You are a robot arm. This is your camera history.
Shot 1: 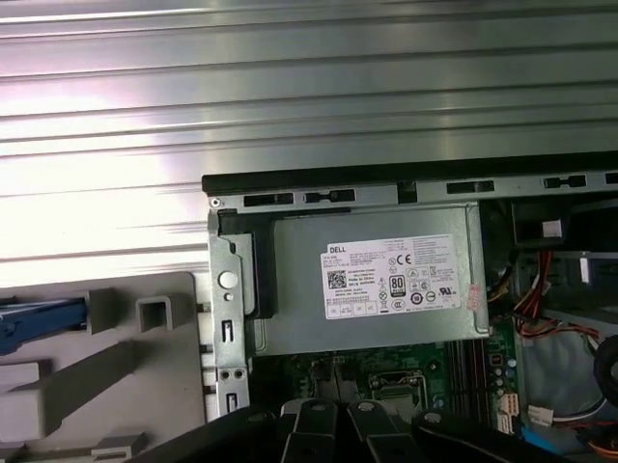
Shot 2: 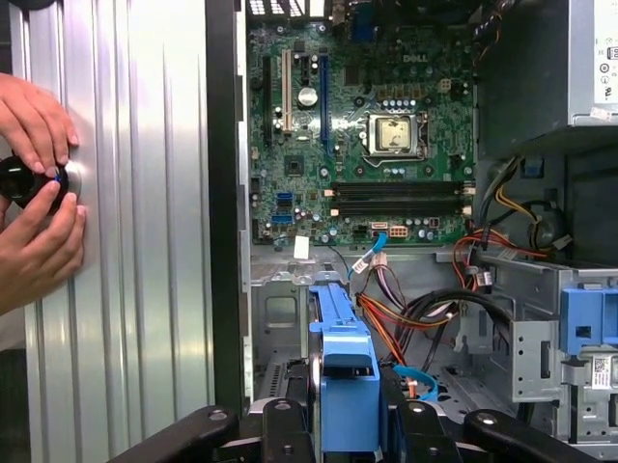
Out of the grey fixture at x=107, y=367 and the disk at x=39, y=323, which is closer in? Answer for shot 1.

The disk

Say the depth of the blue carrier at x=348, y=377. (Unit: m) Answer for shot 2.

Around 0.131 meters

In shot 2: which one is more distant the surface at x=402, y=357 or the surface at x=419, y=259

The surface at x=419, y=259

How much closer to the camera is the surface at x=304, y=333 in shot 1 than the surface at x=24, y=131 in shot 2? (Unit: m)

0.166 meters

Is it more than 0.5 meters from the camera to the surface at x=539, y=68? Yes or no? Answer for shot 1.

No

